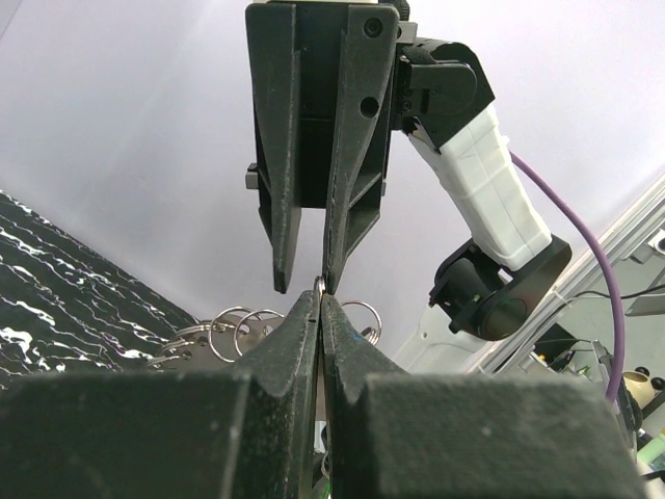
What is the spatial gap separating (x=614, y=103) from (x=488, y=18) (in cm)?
26.4

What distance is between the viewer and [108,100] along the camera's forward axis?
673mm

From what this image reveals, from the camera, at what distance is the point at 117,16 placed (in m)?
0.638

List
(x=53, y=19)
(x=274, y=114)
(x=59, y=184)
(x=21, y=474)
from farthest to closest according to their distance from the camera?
(x=59, y=184) → (x=53, y=19) → (x=274, y=114) → (x=21, y=474)

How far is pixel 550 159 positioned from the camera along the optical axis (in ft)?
2.328

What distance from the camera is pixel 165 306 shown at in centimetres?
71.9

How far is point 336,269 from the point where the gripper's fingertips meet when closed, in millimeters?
18

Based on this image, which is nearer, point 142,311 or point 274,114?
point 274,114

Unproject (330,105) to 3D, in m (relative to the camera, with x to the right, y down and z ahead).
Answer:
(0.003, -0.071, 0.195)

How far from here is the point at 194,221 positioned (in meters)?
0.730

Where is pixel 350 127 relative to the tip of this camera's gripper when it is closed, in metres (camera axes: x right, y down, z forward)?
(0.013, -0.071, 0.023)

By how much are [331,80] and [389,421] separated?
0.184 meters

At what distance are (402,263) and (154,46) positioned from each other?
56.0 cm

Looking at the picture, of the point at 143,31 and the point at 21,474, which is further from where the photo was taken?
the point at 143,31

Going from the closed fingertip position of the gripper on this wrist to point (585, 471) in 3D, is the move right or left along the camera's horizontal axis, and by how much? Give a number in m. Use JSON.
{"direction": "right", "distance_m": 0.021}

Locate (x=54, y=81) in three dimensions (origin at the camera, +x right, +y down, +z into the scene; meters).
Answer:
(-0.448, -0.284, 0.666)

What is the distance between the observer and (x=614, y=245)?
74.2 centimetres

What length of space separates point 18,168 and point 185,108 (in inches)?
12.70

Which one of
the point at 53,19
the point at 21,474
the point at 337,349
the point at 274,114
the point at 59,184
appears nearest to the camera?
the point at 21,474

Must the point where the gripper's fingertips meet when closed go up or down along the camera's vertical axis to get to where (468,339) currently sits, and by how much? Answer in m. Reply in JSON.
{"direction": "down", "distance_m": 0.077}

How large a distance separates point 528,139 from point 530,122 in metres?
0.029

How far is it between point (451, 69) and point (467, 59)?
2.3 cm

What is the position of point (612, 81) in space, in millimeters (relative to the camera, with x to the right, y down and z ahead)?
(479, -285, 669)

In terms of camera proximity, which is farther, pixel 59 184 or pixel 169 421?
pixel 59 184

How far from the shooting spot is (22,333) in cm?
47.7

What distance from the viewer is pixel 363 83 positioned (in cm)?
17.3

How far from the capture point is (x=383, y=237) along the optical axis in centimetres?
74.5
